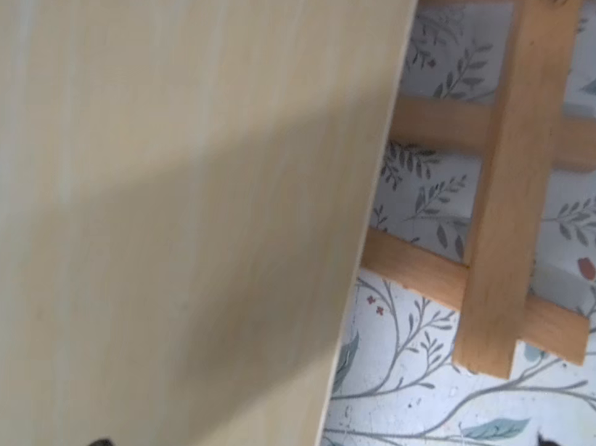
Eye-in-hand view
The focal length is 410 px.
distance from camera to pixel (186, 53) (inches)? No need to be exact.
4 inches

How far from pixel (501, 160) is pixel (403, 420) (inches)? No need to be exact.
5 inches

Give me the range from the camera to pixel (489, 51). Report lengths in inches. No need to be exact.
8 inches

Please report the distance between the lens and pixel (72, 115). Report lengths in inches. No need to be exact.
4 inches

From the camera, how far is pixel (501, 160) (inches)? No need to be exact.
6 inches

